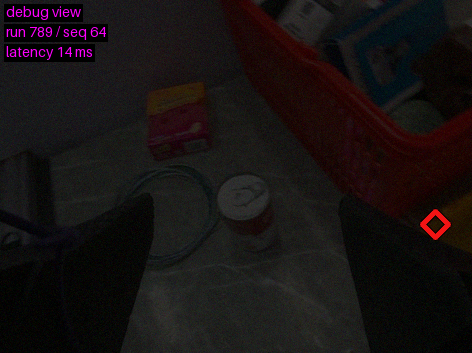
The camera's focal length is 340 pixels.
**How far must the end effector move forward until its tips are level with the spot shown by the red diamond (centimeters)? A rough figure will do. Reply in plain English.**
Close to 11 cm.

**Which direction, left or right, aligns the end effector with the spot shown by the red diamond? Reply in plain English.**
From what I can see, right.

